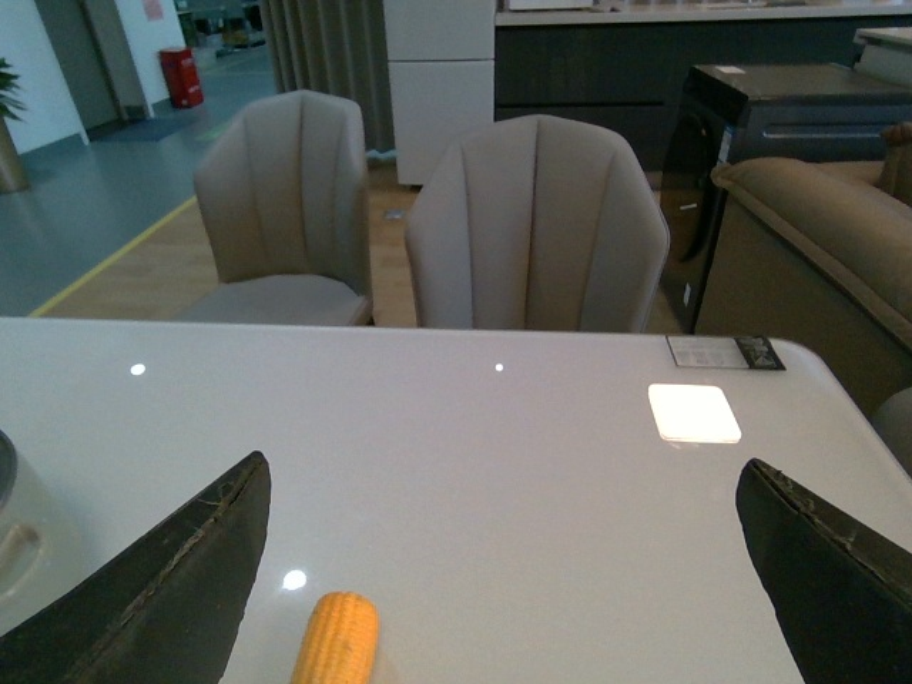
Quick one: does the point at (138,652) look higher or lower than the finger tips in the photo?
In the photo, the point at (138,652) appears lower than the finger tips.
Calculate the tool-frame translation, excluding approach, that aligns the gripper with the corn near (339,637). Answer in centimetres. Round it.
You'd move 9 centimetres to the left and 29 centimetres down.
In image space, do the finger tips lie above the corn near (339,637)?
Yes.
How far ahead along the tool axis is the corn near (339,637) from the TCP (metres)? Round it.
0.15 metres ahead.
